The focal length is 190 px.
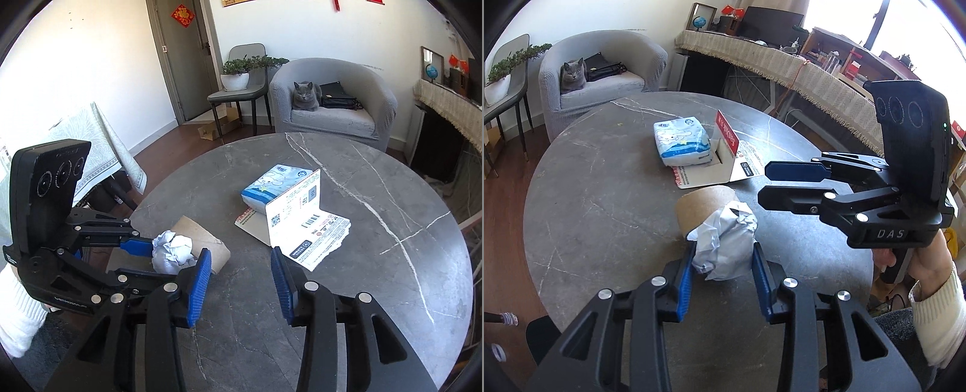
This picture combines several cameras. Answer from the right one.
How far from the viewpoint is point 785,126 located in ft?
1.279

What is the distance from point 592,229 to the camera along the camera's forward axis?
118 millimetres

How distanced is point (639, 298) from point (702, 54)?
163.6 cm

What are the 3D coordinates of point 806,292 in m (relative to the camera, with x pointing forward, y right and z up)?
(0.068, 0.037, -0.041)

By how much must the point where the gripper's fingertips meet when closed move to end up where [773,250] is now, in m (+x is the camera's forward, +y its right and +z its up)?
(0.029, 0.046, -0.011)

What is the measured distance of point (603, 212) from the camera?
13.1cm

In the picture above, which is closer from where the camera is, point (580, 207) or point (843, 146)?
point (580, 207)

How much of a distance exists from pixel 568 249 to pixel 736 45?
1254 mm

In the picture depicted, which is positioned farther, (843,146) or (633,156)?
(843,146)

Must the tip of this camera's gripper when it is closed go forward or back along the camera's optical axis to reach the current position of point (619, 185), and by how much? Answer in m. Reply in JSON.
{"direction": "forward", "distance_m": 0.022}

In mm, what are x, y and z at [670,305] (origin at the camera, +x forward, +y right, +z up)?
(67, -22, -45)

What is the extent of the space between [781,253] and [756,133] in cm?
22.0

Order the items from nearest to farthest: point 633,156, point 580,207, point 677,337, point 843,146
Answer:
1. point 677,337
2. point 580,207
3. point 633,156
4. point 843,146

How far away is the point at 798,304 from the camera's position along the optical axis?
6.2 cm

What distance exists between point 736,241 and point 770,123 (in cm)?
34.2

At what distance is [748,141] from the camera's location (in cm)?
27.6

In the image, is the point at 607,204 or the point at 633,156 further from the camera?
the point at 633,156

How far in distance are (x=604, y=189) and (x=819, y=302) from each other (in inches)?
7.08

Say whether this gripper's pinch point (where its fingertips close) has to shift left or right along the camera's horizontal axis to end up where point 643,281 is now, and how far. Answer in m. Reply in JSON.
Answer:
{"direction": "left", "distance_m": 0.055}

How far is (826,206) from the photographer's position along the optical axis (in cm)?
10.3

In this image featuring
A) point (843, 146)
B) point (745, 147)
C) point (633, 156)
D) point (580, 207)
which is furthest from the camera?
point (843, 146)

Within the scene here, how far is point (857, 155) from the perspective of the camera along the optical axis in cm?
15.7

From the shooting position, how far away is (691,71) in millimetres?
1232

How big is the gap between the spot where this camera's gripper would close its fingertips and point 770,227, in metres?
0.066

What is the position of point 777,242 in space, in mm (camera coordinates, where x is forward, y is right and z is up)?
(167, 52, -40)

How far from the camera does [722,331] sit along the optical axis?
103 mm

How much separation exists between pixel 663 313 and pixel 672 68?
1750 mm
